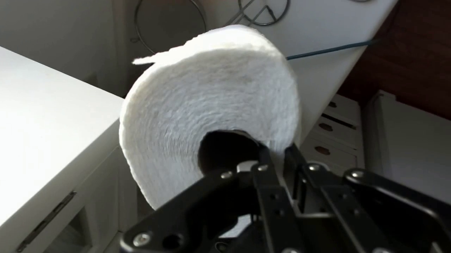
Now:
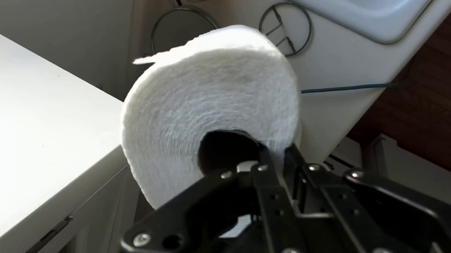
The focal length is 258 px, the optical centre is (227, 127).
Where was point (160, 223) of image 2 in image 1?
on the gripper
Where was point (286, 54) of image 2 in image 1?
[268, 24]
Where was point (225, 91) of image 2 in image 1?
moved
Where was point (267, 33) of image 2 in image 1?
[246, 4]
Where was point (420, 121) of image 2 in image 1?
[418, 73]
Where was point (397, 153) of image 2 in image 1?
[396, 108]
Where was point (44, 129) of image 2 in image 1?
[41, 122]
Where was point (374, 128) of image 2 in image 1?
[373, 85]
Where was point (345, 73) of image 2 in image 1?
[325, 35]
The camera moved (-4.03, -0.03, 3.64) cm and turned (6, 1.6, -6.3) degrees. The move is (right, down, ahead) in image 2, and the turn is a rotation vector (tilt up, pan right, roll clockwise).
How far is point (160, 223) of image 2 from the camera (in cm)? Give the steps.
In image 1: it moves with the camera, so can't triangulate
Depth by eye ~ 9.0 cm
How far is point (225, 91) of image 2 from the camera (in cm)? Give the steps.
In image 1: it moved, so can't triangulate
Depth by eye ~ 13.8 cm
